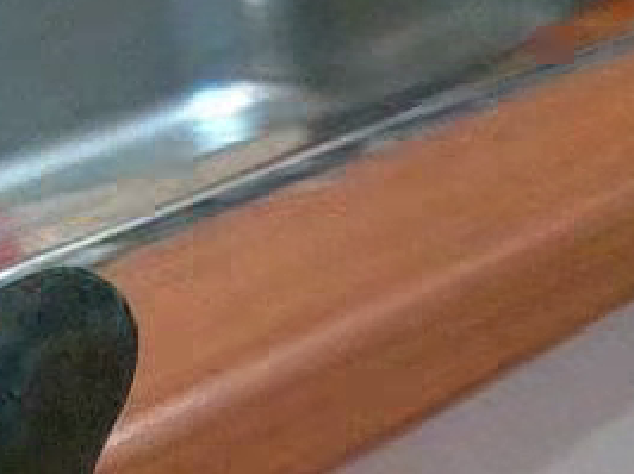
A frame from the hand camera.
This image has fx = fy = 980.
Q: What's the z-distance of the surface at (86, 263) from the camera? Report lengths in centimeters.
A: 23.6 cm
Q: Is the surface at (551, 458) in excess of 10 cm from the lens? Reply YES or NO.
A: YES
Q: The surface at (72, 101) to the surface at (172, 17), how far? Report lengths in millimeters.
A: 88 mm
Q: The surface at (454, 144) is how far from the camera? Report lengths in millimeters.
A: 277 mm
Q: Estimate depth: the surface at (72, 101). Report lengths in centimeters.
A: 64.3 cm
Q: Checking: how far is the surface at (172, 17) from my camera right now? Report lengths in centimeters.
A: 65.8 cm
